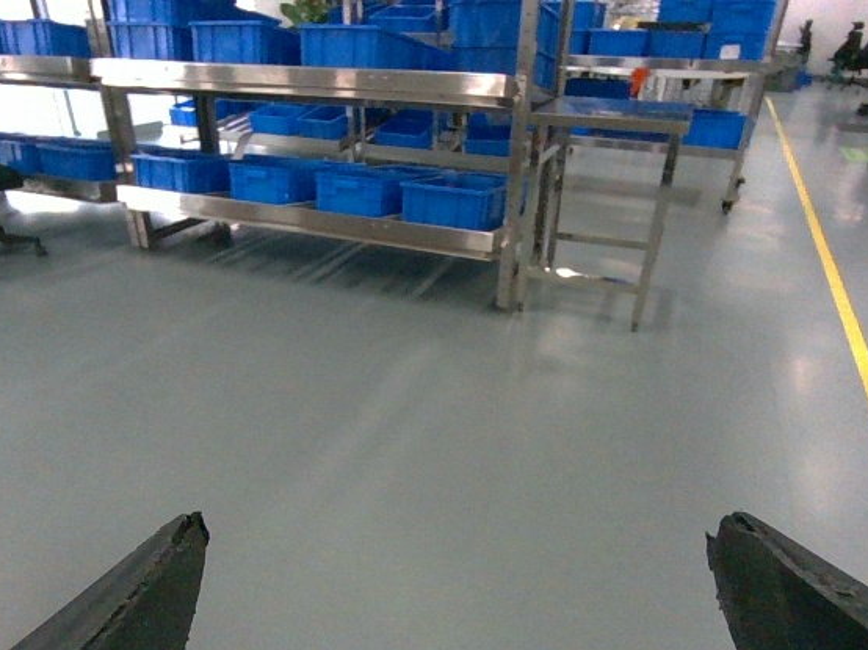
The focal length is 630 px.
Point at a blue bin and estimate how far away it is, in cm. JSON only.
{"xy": [458, 199], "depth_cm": 234.5}
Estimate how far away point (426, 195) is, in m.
2.391
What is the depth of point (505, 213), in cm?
243.0
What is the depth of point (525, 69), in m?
2.148
